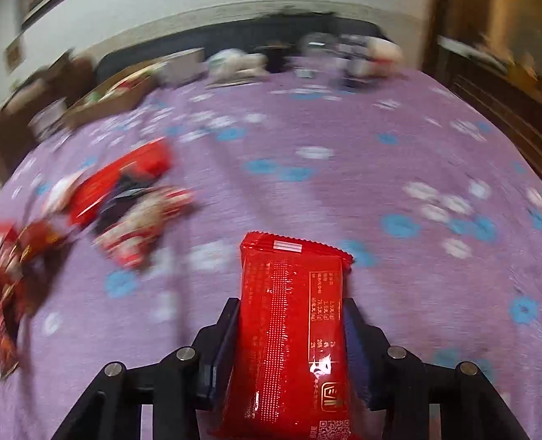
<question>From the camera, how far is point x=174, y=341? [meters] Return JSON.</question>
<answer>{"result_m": 0.113}</answer>
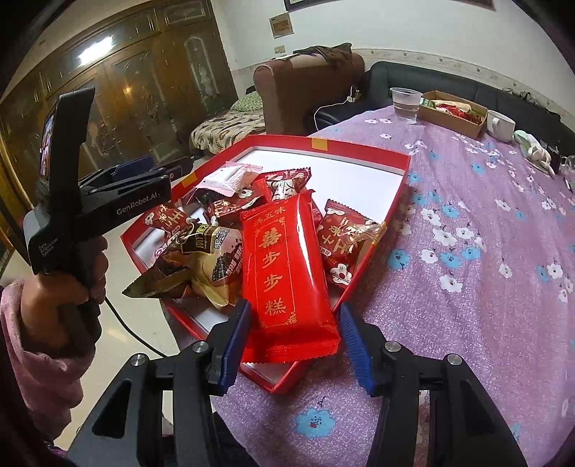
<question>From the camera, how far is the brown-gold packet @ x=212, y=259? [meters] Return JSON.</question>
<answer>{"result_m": 0.146}</answer>
